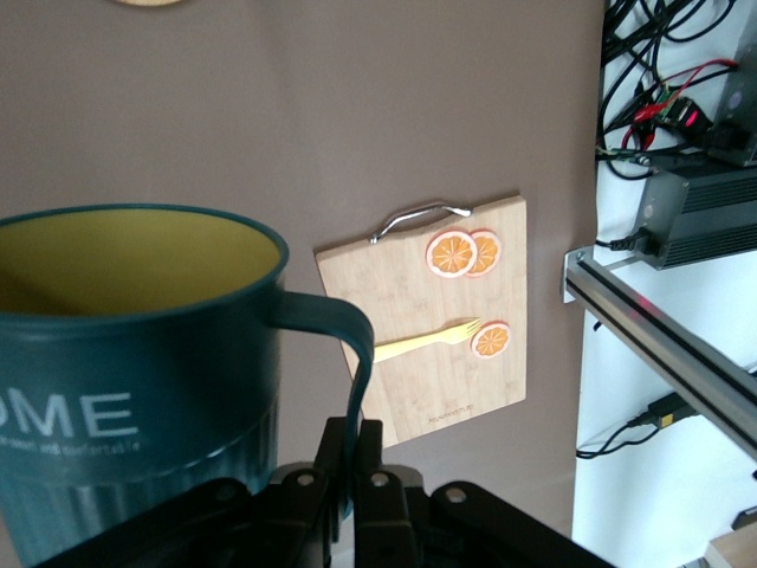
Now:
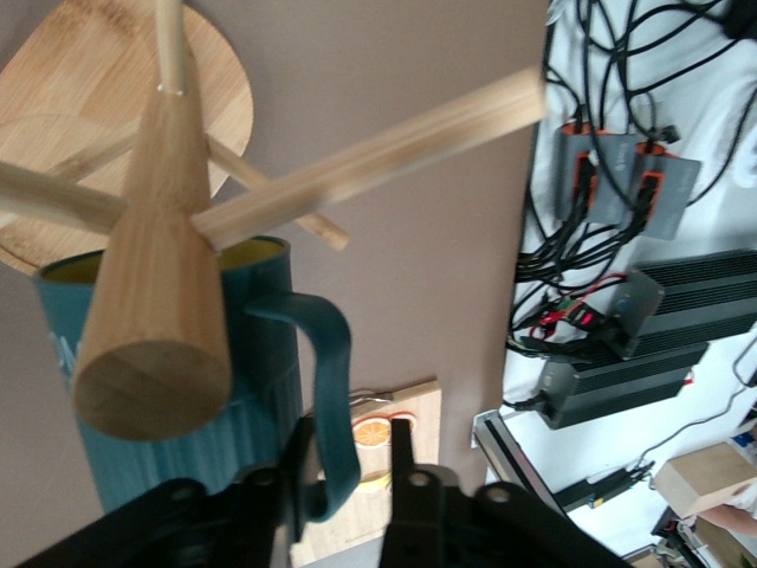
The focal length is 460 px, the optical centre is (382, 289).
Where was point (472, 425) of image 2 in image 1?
[563, 267]
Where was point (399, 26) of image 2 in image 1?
out of view
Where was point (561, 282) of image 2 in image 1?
[657, 64]
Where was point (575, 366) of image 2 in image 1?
[682, 173]
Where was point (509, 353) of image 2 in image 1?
[600, 168]
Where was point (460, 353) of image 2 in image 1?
[545, 158]
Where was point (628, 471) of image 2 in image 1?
[751, 375]
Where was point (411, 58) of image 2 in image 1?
out of view
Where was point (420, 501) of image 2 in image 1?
on the gripper
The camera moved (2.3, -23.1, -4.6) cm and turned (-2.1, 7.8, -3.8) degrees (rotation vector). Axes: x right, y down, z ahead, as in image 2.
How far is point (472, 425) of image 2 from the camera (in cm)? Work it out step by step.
Same point in image 1: (563, 267)
Lens distortion: small
Corrected for the turn = (563, 267) rotated by (2.1, -7.8, 3.8) degrees = (496, 261)
Parallax in y = 261 − 425 = -164 px
Pixels from centre = 261 − 289 = -28 px
Depth = (focal length × move down − pixels from centre × move ahead) / parallax = (460 × (-23.1) − (-28) × (-4.6)) / (-164) = (-10626 − 128.8) / (-164) = -10754.8 / (-164) = 65.6 cm
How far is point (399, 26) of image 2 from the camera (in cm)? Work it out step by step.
Same point in image 1: out of view, so can't triangulate
Depth by eye ≈ 32.9 cm
